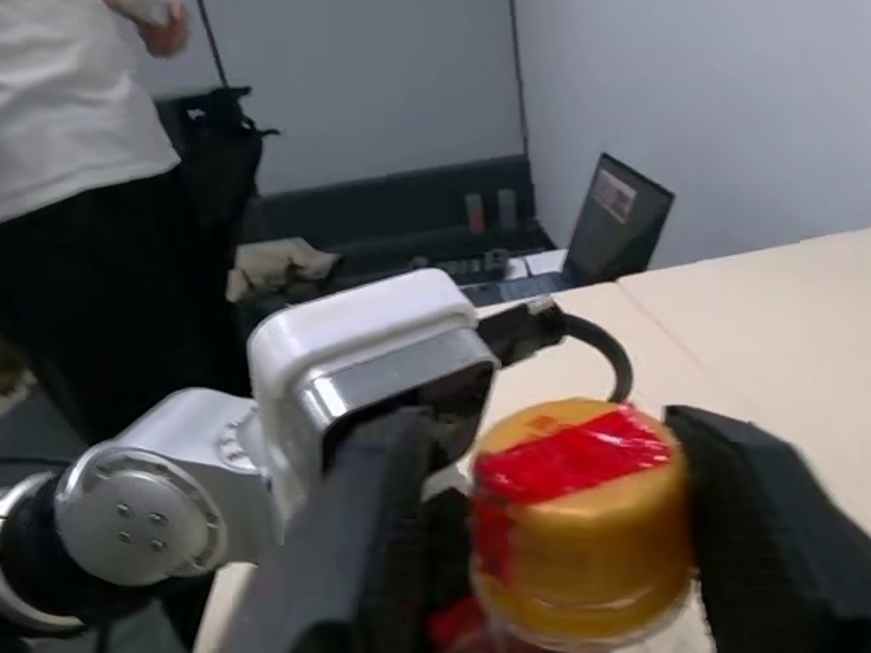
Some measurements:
### How wide does the yellow cap near (581, 519) measure?
Approximately 3.1 cm.

### How far is the yellow cap near (581, 519) from me, looking through this camera?
Roughly 8.3 cm.

### How far apart are the person near (73, 124) and the laptop near (620, 215) in real space, point to point?
Looks like 73.0 cm.

